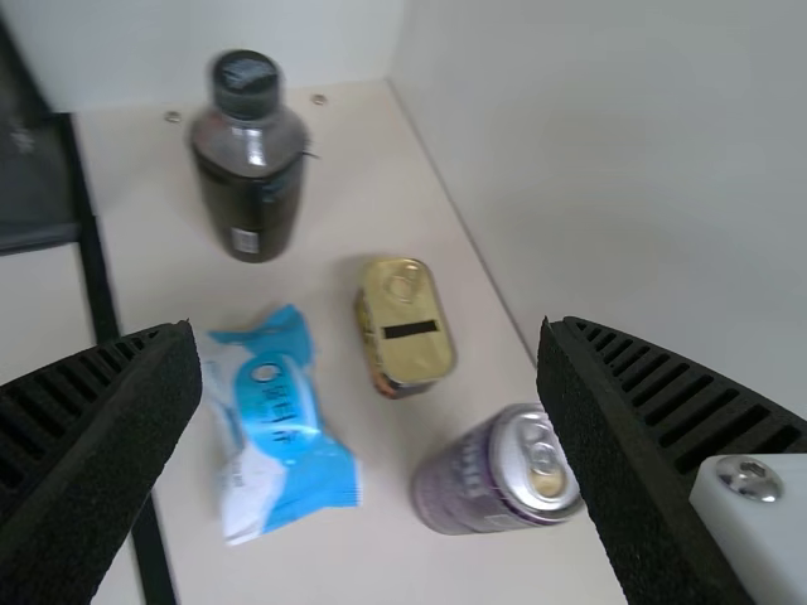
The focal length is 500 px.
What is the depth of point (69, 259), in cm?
37.6
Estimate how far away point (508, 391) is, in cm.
41.2
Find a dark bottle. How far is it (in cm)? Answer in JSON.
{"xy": [247, 139], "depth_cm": 29.7}
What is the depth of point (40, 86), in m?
0.404
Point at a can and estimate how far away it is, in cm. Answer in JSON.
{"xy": [502, 478], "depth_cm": 22.6}
